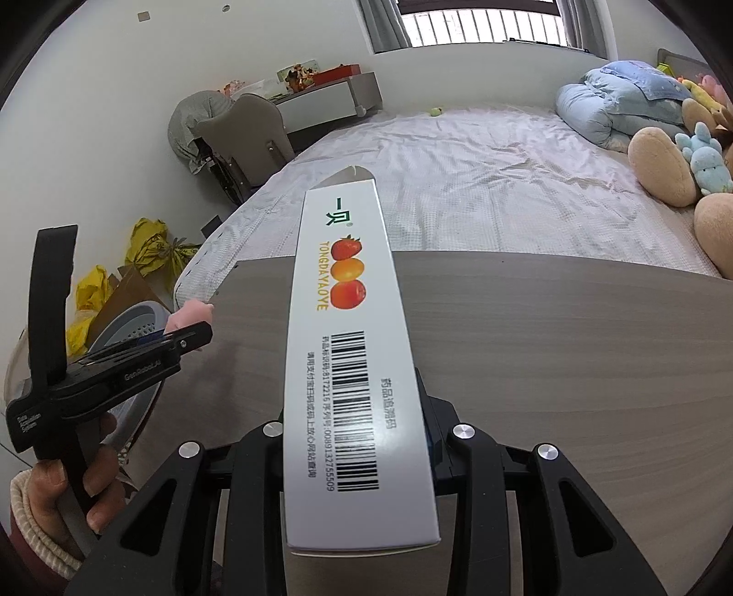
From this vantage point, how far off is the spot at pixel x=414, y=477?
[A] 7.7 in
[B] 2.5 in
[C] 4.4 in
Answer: [B] 2.5 in
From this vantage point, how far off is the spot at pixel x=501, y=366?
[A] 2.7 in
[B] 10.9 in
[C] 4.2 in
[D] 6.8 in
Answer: [D] 6.8 in
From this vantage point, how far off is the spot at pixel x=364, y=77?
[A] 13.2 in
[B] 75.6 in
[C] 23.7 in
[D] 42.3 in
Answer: [D] 42.3 in
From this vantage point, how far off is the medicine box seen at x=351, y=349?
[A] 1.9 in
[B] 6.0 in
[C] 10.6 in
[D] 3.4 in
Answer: [D] 3.4 in
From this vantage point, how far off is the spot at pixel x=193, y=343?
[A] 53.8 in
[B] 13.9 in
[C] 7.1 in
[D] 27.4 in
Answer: [C] 7.1 in
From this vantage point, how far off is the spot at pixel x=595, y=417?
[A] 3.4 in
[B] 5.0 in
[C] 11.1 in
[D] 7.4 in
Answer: [B] 5.0 in
